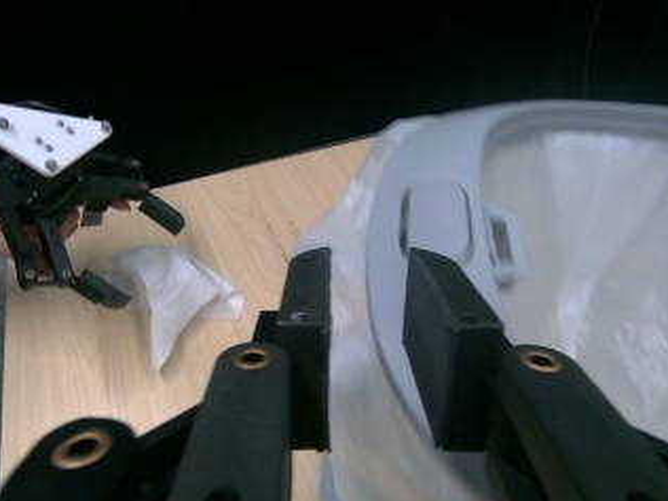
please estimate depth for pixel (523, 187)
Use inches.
8.5 inches
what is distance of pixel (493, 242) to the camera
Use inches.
5.8 inches
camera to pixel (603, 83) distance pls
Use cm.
143.7 centimetres
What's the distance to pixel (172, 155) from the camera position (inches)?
44.7 inches
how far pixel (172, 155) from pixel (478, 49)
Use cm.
99.6 centimetres
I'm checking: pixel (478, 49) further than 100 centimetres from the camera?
yes
